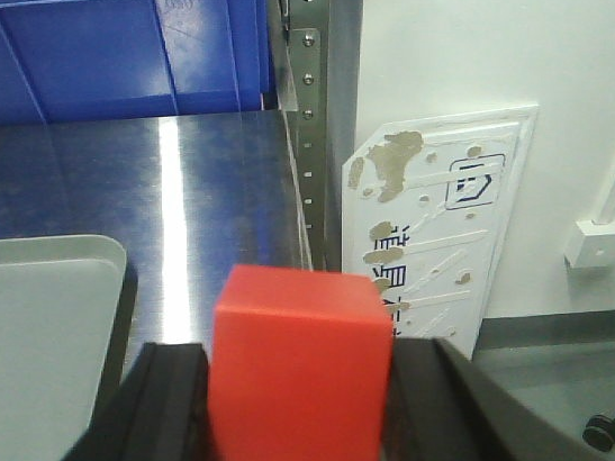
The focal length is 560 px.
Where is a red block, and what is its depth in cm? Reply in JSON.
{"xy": [301, 359], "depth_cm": 9.8}
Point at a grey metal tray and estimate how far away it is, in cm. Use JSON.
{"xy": [25, 307], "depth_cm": 36.6}
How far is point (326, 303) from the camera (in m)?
0.103
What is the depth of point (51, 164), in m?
0.509
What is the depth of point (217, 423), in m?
0.100
